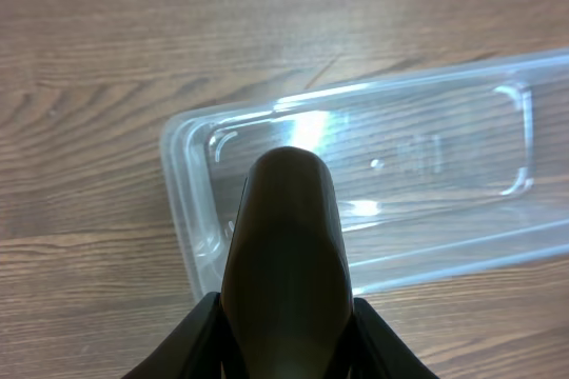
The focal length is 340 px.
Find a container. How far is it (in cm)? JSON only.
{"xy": [467, 148], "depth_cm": 31.7}
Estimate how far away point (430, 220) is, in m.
0.327
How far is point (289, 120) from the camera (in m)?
0.300
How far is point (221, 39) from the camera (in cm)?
28.4
